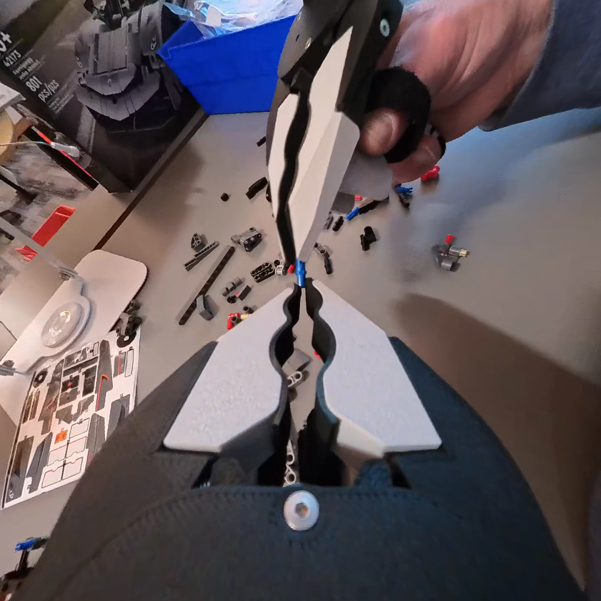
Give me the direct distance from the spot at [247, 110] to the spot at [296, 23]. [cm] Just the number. 33.5
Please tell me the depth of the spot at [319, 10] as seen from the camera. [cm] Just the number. 15.5
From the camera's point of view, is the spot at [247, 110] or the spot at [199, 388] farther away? spot at [247, 110]
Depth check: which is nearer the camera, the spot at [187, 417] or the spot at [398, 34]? spot at [187, 417]
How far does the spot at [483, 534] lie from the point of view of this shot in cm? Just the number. 4.4
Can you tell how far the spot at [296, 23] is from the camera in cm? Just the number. 18.0
